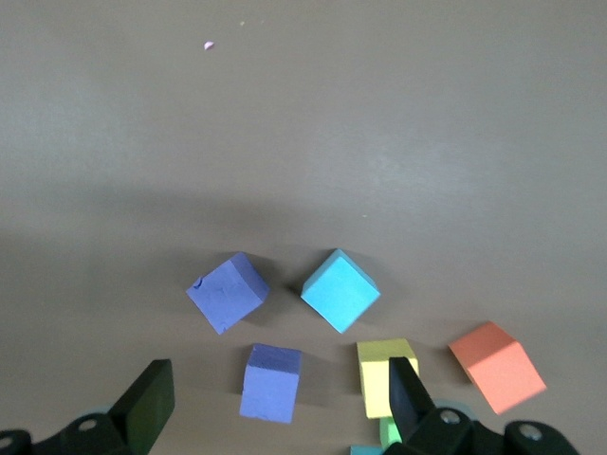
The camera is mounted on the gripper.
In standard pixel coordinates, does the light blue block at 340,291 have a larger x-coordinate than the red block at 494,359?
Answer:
no
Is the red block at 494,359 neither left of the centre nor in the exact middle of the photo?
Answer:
yes
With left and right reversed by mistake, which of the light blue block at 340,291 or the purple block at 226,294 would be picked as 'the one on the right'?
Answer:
the purple block
